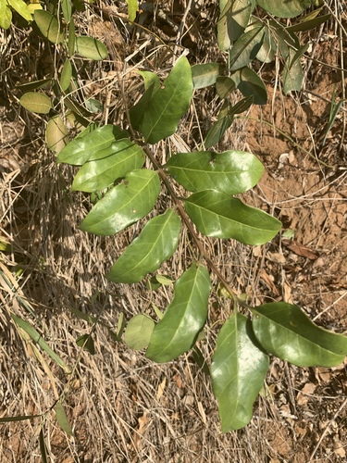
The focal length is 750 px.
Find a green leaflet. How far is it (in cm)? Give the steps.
Location: (237, 372)
Opposite edges: (234, 429), (239, 313)
Size in pixels = √((239 − 234)² + (429 − 313)²) = 116 px
Actual size ≈ 8.2 cm
Distance = focal length × actual size ÷ size in pixels = 750 × 8.2 ÷ 116 = 53.0 cm
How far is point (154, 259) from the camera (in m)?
0.564
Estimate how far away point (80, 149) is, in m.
0.613
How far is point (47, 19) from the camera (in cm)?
67.6
